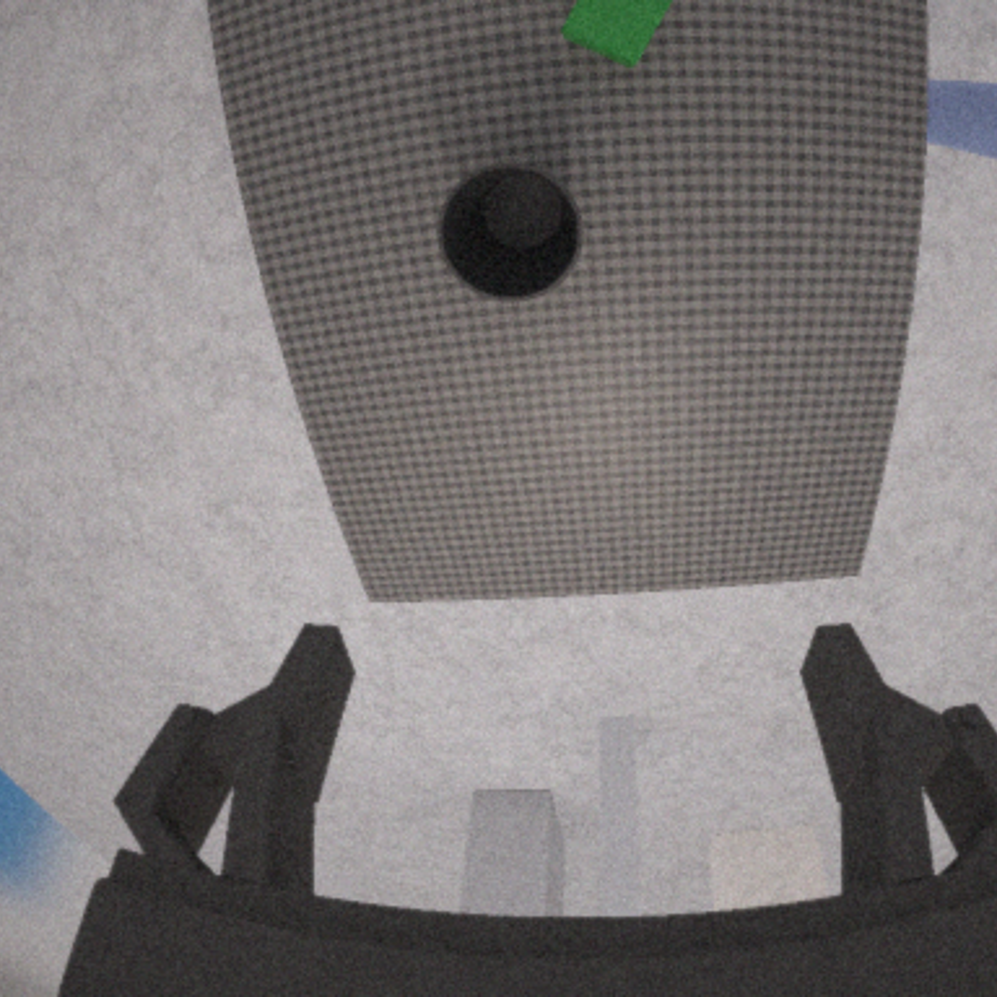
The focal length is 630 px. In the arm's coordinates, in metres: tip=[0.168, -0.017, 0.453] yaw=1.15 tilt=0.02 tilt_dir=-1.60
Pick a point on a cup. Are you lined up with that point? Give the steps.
Cup: pixel (510, 232)
Spot straight below the gripper: (586, 227)
Gap right in the picture: about -0.053 m
Gap up in the picture: about -0.002 m
Picture right, in the arm's axes = (cos(yaw), sin(yaw)) = (cos(1.15), sin(1.15)) = (0.408, 0.913)
Picture up, in the arm's axes = (-sin(yaw), cos(yaw)) = (-0.913, 0.408)
Move = gap right * picture right + gap up * picture up = -0.053 * (0.408, 0.913) + (-0.002) * (-0.913, 0.408) = (-0.020, -0.049) m
Target = tip + move = (0.168, -0.017) + (-0.020, -0.049) = (0.148, -0.066) m
Distance to move = sqrt((-0.020)^2 + (-0.049)^2) = 0.053 m
Lined up (within 0.02 m)? 0.053 >= 0.02, so no
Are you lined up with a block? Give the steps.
Block: pixel (614, 27)
Spot straight below the gripper: (586, 227)
Gap right in the picture: about 0.017 m
Gap up in the picture: about 0.139 m
Picture right, in the arm's axes = (cos(yaw), sin(yaw)) = (cos(1.15), sin(1.15)) = (0.408, 0.913)
Picture up, in the arm's axes = (-sin(yaw), cos(yaw)) = (-0.913, 0.408)
Move = gap right * picture right + gap up * picture up = 0.017 * (0.408, 0.913) + 0.139 * (-0.913, 0.408) = (-0.120, 0.072) m
Target = tip + move = (0.168, -0.017) + (-0.120, 0.072) = (0.048, 0.055) m
Distance to move = sqrt((-0.120)^2 + 0.072^2) = 0.140 m
Lined up (within 0.02 m)? 0.140 >= 0.02, so no
